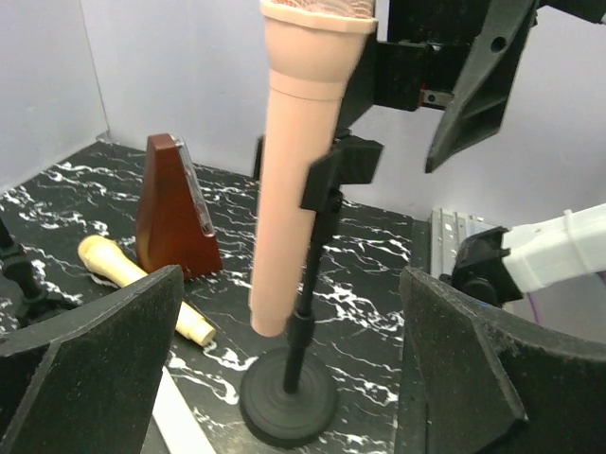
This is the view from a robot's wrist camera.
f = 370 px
point (35,156) depth ... 0.697 m
point (47,96) depth ... 0.690 m
point (384,234) depth ... 0.662 m
